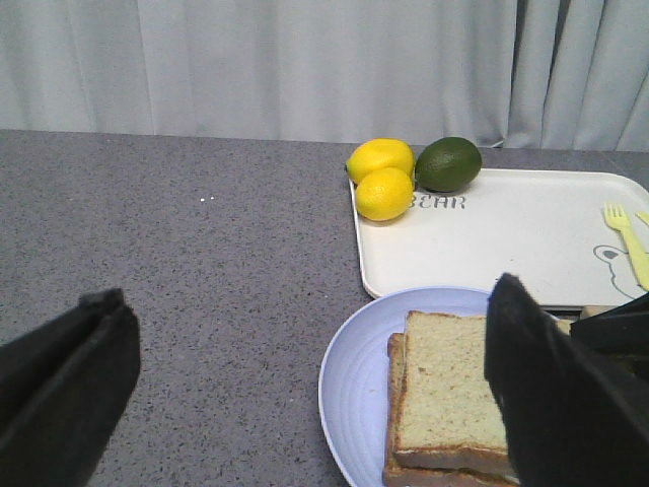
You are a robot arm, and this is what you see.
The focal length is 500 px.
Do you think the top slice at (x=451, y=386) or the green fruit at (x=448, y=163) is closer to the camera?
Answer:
Closer: the top slice
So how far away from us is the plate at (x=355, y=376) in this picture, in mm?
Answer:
376 millimetres or so.
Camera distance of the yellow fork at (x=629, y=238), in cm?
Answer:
Roughly 55.8 centimetres.
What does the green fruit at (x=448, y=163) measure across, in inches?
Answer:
Around 3.2 inches across.
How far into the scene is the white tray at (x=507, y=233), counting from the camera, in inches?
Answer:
The depth is 22.3 inches.
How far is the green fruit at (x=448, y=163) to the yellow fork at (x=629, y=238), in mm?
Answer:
213 millimetres or so.
